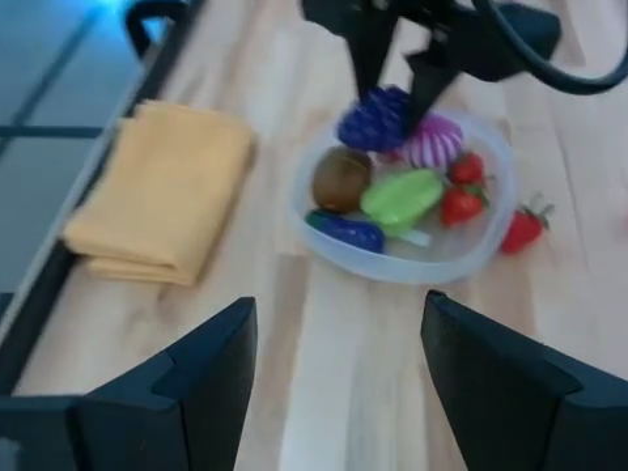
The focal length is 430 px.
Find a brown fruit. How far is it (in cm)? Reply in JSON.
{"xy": [340, 183], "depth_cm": 35.1}
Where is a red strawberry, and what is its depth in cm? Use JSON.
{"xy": [530, 223], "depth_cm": 32.8}
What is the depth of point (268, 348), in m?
0.33
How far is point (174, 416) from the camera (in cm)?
5.6
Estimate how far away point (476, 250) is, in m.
0.30
